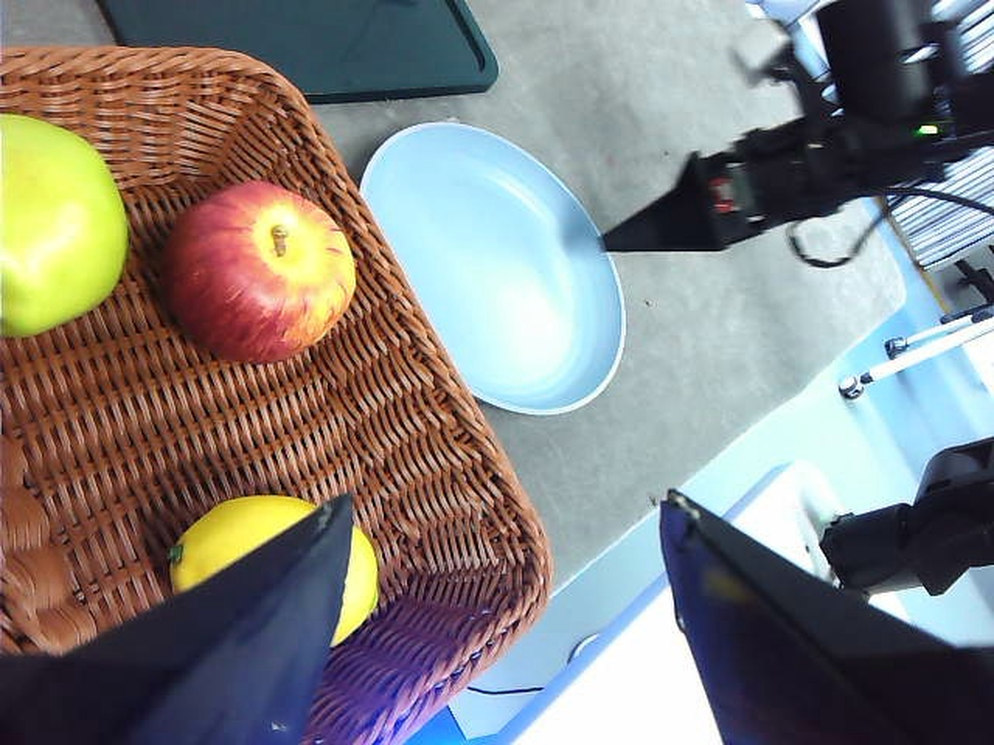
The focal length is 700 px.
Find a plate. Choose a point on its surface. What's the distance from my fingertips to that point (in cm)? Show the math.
Where the fingertips would meet: at (508, 516), depth ≈ 13.3 cm
Plate: at (513, 275), depth ≈ 47.3 cm
Forward = object depth - fingertip depth = 47.3 - 13.3 = 34.0 cm
Right of the fingertips ≈ 0.3 cm
Down from the fingertips ≈ -9.3 cm
Total distance = sqrt(forward^2 + right^2 + down^2) = sqrt(34.0^2 + 0.3^2 + (-9.3)^2) = 35.3 cm
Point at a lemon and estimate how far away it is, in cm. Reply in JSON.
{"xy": [239, 523], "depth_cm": 26.0}
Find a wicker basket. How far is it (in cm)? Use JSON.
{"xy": [132, 430], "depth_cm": 28.9}
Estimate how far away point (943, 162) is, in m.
0.372
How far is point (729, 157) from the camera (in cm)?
42.6
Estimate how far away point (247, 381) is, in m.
0.326
